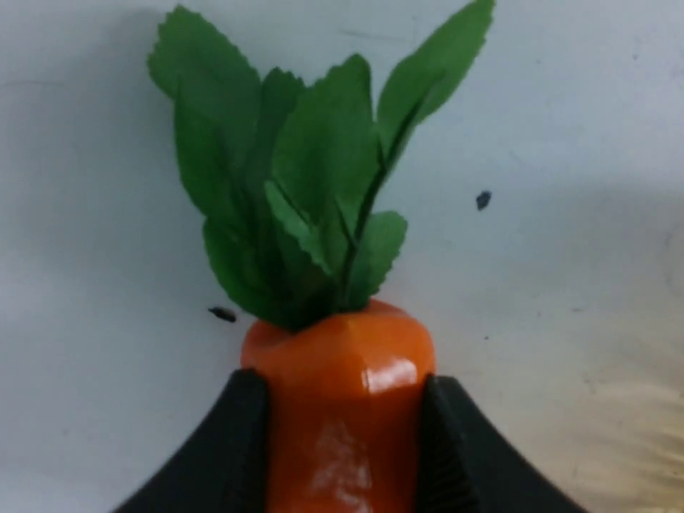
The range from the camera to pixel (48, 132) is 5 inches.
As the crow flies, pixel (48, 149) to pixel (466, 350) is 4 inches.
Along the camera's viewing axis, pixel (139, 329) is 5 inches out.
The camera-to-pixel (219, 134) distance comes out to 5 inches.
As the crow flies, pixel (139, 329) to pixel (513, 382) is 3 inches.
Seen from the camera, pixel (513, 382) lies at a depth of 6 inches.
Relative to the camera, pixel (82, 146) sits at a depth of 5 inches.
